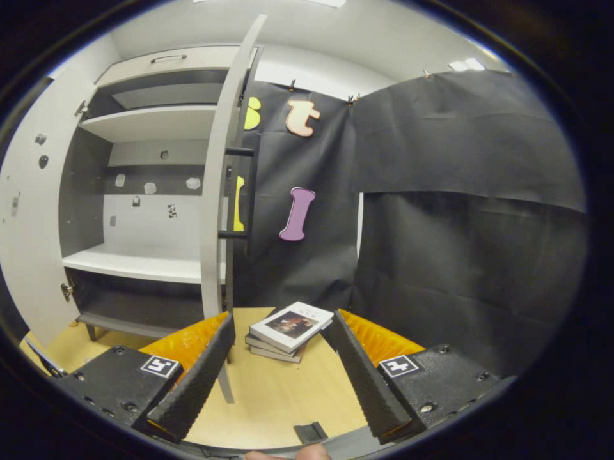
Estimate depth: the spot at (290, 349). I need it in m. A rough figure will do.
Approximately 0.50 metres.
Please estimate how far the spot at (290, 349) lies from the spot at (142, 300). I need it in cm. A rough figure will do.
Somewhere around 56 centimetres.
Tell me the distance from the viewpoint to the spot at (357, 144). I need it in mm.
990 millimetres or so.
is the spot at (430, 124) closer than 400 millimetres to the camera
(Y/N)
N.
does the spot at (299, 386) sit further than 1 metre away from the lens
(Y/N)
N.
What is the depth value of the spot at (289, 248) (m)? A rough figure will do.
Somewhere near 1.00 metres.
